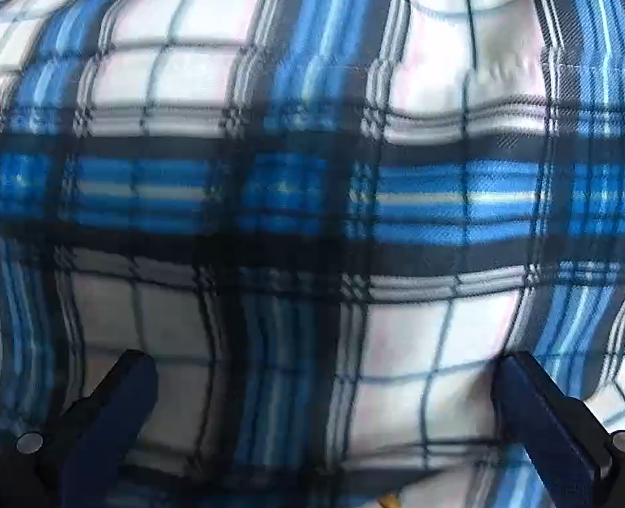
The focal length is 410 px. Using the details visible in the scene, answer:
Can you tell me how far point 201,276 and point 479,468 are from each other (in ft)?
0.309

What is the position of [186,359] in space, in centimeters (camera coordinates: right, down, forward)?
(-3.5, 2.9, 10.7)

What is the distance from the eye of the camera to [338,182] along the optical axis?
10.3 cm

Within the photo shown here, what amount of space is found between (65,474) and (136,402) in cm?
3.5

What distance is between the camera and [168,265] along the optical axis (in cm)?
10.7

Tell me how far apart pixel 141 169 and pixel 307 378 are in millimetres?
74

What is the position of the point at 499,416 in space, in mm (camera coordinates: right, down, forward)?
(52, 47, 100)

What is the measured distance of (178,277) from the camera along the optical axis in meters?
0.107

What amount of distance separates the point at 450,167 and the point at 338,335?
0.053 meters

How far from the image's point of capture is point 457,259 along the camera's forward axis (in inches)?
3.95

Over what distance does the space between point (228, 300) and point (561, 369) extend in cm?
9.8

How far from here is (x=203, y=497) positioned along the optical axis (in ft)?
0.330

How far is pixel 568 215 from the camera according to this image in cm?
9.9

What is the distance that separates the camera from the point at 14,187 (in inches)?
4.34

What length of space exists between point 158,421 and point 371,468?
0.062 metres

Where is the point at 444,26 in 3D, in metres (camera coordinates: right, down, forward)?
(0.043, -0.075, 0.114)

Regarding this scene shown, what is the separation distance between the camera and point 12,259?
110mm

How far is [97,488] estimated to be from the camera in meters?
0.068
